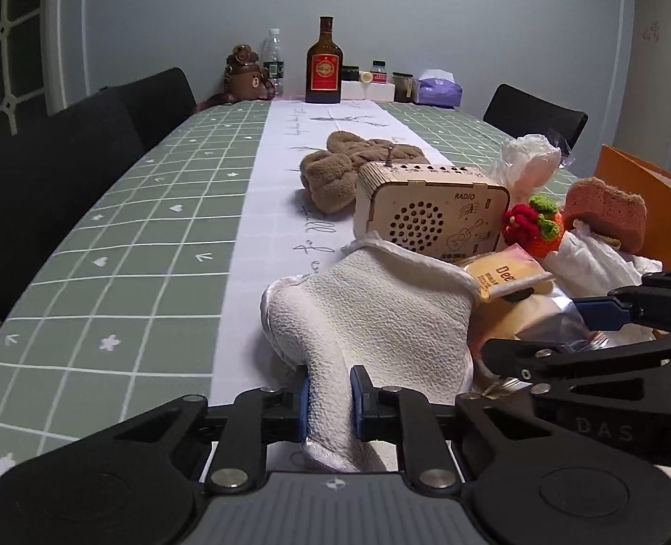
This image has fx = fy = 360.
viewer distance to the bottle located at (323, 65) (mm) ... 830
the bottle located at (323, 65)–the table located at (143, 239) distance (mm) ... 762
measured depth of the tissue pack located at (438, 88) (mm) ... 973
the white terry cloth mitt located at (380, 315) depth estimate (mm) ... 165
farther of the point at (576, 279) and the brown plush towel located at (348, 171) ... brown plush towel located at (348, 171)
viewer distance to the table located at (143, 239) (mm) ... 292
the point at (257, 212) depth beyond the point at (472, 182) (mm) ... 99
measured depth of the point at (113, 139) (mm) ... 436
